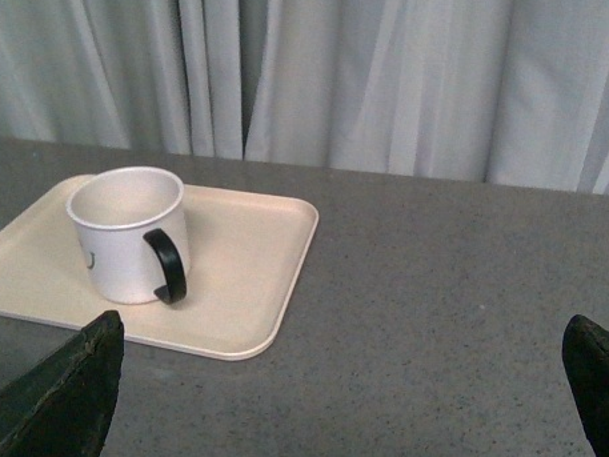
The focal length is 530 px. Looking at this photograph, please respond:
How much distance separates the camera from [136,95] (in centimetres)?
68.9

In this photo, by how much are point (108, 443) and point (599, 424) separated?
1.105 ft

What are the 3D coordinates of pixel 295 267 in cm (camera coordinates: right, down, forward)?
(-0.9, 3.6, 50.6)

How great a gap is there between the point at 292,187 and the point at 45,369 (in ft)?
1.839

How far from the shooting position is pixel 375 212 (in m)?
0.590

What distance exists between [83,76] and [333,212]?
377mm

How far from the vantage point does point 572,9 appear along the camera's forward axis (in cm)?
48.4

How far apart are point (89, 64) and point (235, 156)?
0.213m

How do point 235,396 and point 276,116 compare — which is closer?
point 235,396

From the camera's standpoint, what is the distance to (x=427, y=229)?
0.561 m

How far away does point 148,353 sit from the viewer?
0.417 metres

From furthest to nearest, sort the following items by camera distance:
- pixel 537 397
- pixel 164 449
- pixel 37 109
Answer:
pixel 37 109 > pixel 537 397 > pixel 164 449

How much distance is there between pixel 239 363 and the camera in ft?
1.343

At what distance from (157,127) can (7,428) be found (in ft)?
2.220

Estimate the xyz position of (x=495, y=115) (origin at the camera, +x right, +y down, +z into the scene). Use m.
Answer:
(0.215, -0.128, 0.594)

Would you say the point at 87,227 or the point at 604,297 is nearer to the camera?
the point at 87,227

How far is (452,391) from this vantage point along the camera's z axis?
38.7cm

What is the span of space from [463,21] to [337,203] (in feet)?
0.764

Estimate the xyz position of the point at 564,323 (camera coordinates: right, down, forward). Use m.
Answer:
(0.216, 0.079, 0.444)

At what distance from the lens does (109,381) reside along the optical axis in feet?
0.306

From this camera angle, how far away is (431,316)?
450mm

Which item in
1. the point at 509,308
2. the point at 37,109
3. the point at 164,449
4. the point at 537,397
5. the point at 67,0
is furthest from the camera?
the point at 37,109

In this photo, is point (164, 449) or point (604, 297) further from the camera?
point (604, 297)
